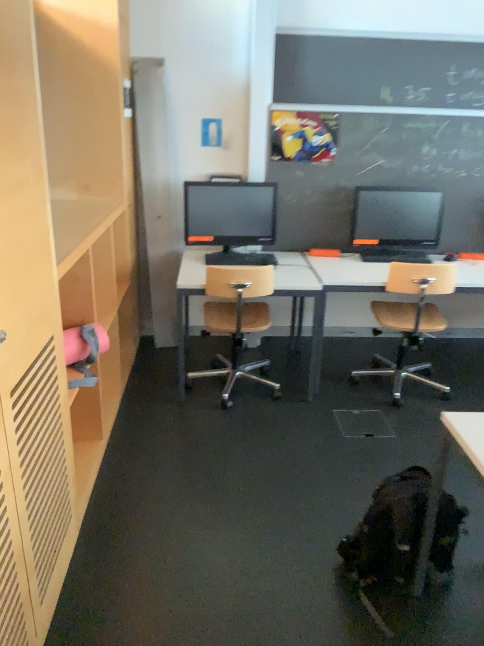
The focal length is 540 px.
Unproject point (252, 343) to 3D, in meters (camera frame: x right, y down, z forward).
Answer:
(0.08, 0.20, 3.99)

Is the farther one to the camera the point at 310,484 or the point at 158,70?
the point at 158,70

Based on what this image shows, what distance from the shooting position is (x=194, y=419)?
3.02 m

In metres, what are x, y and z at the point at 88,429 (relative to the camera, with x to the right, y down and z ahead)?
(-0.70, 0.51, 2.45)

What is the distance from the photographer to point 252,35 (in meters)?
3.28

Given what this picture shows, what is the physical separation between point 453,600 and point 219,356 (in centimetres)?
203

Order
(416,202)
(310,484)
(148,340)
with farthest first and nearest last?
(148,340)
(416,202)
(310,484)

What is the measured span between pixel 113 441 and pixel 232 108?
2.29 metres

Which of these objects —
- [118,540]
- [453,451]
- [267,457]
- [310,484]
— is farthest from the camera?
[267,457]

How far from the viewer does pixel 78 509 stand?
223 cm

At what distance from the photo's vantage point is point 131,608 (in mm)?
1816

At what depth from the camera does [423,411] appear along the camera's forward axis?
3.16 m

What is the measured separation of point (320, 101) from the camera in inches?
138

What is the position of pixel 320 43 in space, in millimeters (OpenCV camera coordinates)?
(502, -1731, 3418)

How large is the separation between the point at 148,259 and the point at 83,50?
4.65 feet

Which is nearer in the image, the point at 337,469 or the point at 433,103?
the point at 337,469

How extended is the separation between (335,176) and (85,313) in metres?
1.91

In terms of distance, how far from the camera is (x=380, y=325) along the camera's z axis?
3314 mm

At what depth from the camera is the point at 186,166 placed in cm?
374

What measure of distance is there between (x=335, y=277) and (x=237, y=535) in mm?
1607

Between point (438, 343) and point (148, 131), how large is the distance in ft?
8.37

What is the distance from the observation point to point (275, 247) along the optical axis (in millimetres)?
3684
